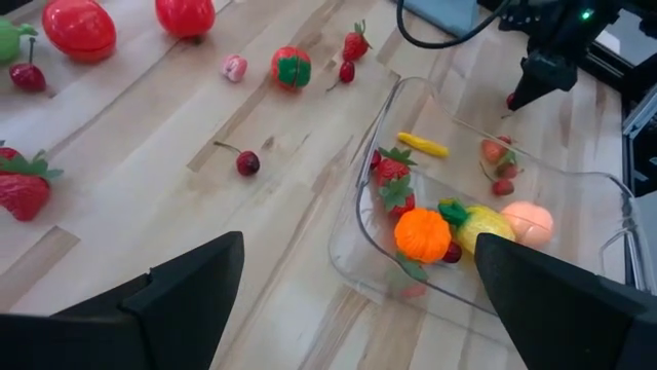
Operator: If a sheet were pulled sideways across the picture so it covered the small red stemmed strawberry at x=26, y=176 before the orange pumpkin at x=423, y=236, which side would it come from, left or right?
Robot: left
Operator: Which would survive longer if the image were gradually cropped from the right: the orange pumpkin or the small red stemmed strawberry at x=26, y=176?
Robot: the small red stemmed strawberry
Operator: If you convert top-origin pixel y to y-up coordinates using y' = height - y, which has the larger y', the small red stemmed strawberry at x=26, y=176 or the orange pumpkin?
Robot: the small red stemmed strawberry
